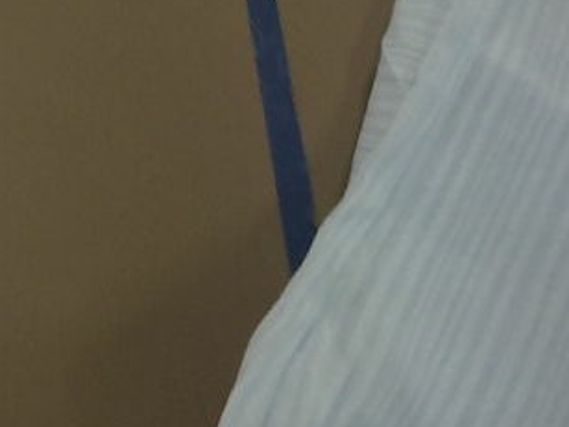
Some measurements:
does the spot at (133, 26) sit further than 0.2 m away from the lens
Yes
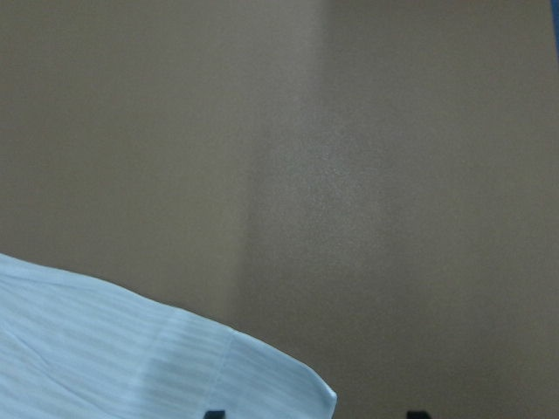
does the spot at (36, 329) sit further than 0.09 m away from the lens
Yes
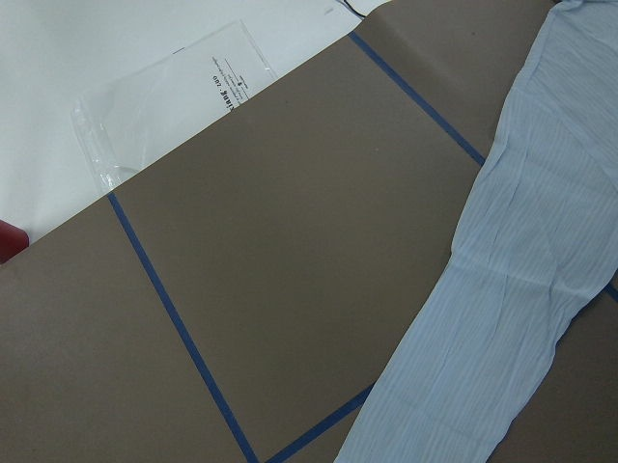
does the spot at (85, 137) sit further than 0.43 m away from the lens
Yes
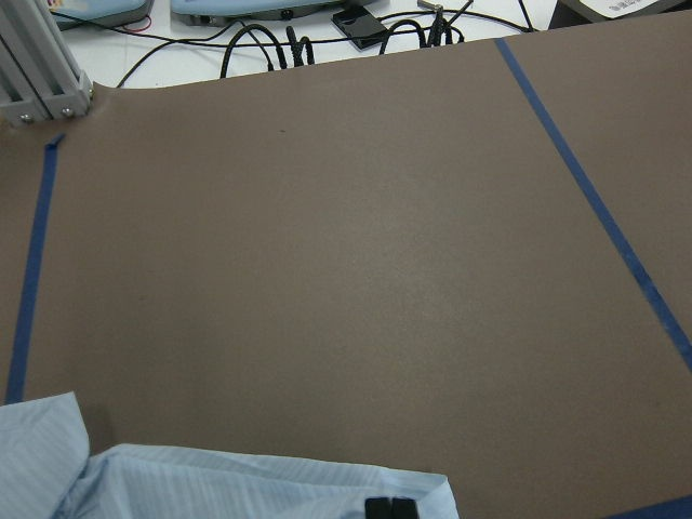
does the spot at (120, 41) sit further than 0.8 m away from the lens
No
